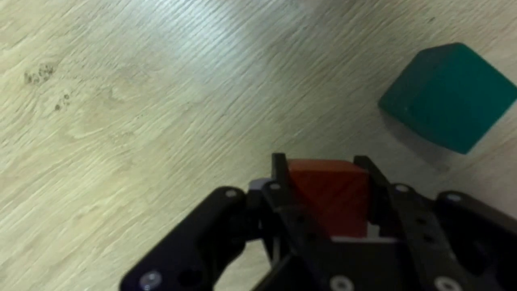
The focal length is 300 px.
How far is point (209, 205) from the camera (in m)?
0.110
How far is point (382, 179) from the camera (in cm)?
13.6
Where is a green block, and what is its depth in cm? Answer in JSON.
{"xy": [464, 96], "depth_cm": 17.6}
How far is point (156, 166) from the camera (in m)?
0.241
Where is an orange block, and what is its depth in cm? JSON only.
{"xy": [333, 194], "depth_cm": 14.1}
